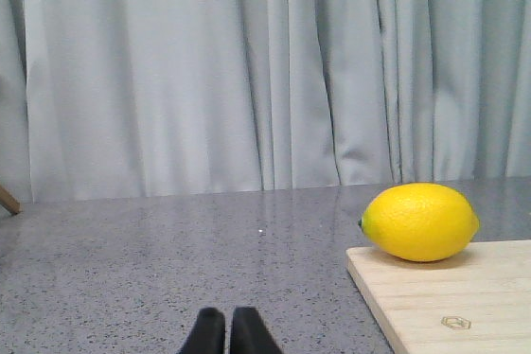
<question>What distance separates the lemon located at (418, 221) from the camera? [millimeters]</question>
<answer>Around 365 millimeters.</answer>
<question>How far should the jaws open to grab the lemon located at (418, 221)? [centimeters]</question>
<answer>6.4 centimeters or so.</answer>
